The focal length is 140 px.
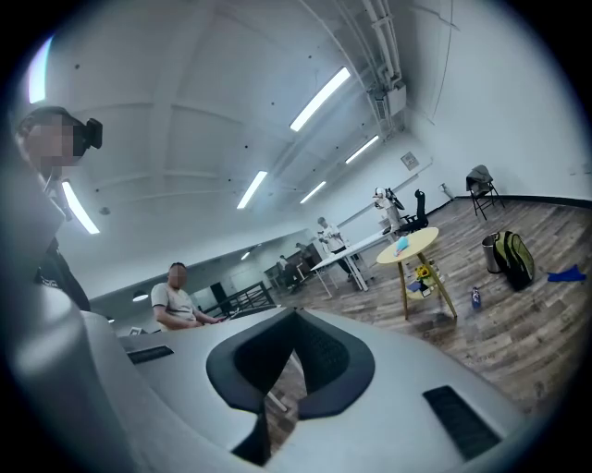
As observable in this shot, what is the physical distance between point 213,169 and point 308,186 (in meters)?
3.812

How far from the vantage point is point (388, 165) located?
15.724 ft

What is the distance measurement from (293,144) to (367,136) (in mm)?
2792

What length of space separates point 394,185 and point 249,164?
5.545m

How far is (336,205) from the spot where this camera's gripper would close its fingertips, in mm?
7074

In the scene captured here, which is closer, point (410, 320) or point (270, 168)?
point (410, 320)

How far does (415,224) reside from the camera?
2744 millimetres

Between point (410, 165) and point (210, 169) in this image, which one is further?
point (410, 165)

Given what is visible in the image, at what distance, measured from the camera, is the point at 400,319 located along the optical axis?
1.280 meters

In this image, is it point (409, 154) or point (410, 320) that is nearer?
point (410, 320)

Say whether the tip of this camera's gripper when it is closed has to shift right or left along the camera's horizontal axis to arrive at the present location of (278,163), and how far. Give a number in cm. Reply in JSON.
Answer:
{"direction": "left", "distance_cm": 45.3}

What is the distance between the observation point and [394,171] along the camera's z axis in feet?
15.395

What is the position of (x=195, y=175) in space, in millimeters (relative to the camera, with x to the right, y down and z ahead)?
(-2589, -1651, 3070)

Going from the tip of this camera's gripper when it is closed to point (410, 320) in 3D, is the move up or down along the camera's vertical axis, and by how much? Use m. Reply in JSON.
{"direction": "down", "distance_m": 0.874}

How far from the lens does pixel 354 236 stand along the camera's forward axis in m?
6.323

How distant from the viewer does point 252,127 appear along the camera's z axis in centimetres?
266.6

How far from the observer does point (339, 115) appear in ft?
10.143

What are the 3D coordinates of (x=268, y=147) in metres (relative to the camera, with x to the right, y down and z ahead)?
(-0.692, -2.493, 3.442)

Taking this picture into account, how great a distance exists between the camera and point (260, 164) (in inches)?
155.55

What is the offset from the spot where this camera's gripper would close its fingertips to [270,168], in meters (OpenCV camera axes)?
(-0.756, -2.320, 4.184)

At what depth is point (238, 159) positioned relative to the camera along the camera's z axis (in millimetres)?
3372

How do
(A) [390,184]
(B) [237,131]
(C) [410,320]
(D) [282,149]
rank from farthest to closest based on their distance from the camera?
1. (A) [390,184]
2. (D) [282,149]
3. (B) [237,131]
4. (C) [410,320]

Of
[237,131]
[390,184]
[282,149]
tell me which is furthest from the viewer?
[390,184]

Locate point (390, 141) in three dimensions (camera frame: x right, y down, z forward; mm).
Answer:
(4023, -3978, 4442)

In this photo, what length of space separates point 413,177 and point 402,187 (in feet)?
1.929

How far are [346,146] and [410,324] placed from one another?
17.833ft

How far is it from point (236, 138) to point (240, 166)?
0.960 metres
